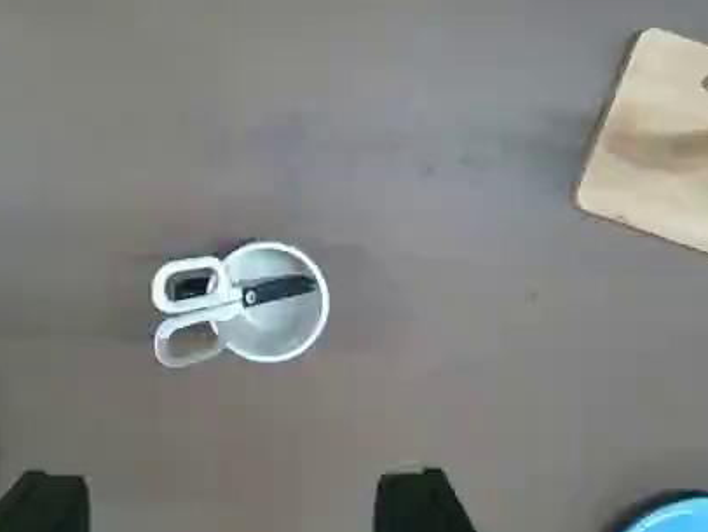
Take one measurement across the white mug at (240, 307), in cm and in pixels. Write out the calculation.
True size ≈ 9.1 cm
Edge pixels: (237, 247), (243, 355)
Size in the image = √((243 - 237)² + (355 - 247)²) = 108 px
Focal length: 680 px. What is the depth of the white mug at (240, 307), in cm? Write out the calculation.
Depth = focal length · true size / size in the image = 680 · 9.1 / 108 = 57.3 cm
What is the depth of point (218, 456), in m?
0.635
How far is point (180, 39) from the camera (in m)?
0.583
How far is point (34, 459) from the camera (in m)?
0.641
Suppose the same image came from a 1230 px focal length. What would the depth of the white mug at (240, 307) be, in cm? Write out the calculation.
Depth = focal length · true size / size in the image = 1230 · 9.1 / 108 = 103.6 cm
